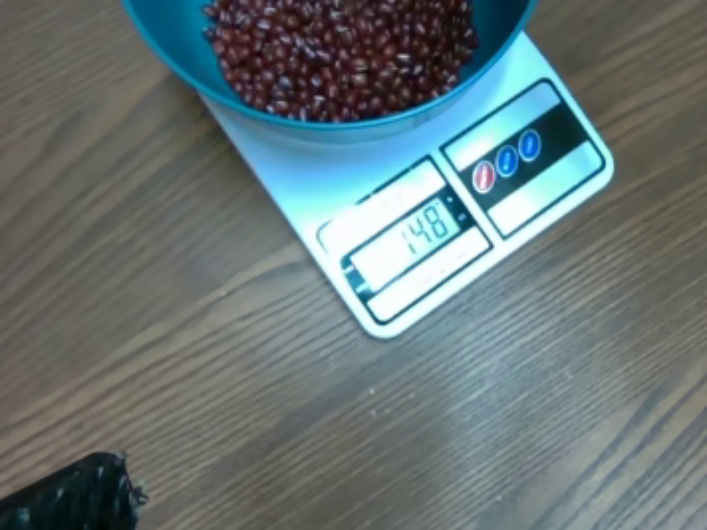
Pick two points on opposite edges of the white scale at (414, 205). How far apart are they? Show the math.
Physical size ~ 15.0 cm
Opposite edges: (292, 224), (538, 52)
Size in pixels = sqrt((538 - 292)**2 + (224 - 52)**2) = 300 px
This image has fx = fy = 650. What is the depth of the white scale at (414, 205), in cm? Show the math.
Depth = focal length * physical size / size in pixels = 650 * 15.0 / 300 = 32.5 cm
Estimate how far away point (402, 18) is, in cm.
28.9
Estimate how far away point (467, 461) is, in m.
0.314
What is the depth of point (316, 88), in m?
0.278
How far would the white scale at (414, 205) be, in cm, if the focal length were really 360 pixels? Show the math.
Depth = focal length * physical size / size in pixels = 360 * 15.0 / 300 = 18.0 cm
